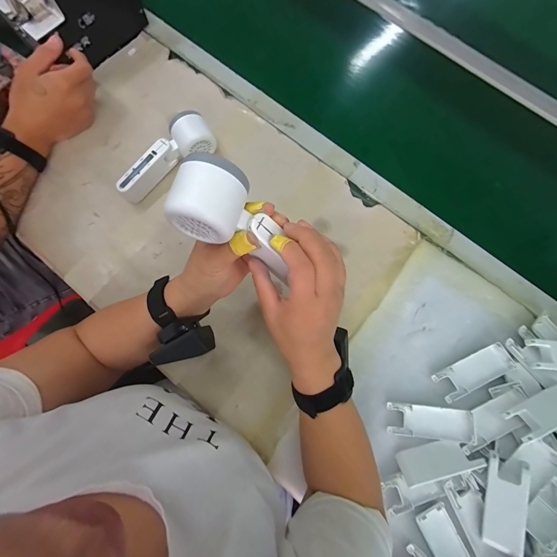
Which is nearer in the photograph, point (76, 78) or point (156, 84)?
point (76, 78)

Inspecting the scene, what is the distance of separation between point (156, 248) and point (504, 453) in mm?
536

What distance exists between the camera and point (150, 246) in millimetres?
446

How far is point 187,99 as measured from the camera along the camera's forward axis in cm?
50.6

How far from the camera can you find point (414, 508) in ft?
1.168

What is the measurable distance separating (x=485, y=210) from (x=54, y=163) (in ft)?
2.426

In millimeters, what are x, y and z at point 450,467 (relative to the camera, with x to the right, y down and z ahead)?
(208, 230, 357)

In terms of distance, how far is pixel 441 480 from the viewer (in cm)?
35.2

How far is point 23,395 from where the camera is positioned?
0.259 metres

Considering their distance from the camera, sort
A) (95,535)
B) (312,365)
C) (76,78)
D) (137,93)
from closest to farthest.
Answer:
(95,535), (312,365), (76,78), (137,93)

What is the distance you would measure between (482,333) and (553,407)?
10.6cm

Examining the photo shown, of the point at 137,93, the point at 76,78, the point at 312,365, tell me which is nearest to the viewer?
the point at 312,365

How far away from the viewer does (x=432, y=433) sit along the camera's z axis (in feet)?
1.237

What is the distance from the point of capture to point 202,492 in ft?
0.762

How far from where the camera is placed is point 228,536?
0.207 m

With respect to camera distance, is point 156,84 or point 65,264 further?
point 156,84

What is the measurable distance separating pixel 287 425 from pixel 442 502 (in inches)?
8.08

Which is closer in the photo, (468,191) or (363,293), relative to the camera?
(363,293)

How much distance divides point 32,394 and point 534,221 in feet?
2.362

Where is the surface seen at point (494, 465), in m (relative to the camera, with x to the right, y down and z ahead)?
(0.257, 0.223, 0.351)

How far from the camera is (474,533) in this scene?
350 mm

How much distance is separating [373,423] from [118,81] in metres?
0.690

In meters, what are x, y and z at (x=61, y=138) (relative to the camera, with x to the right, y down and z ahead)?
(-0.347, -0.223, 0.469)
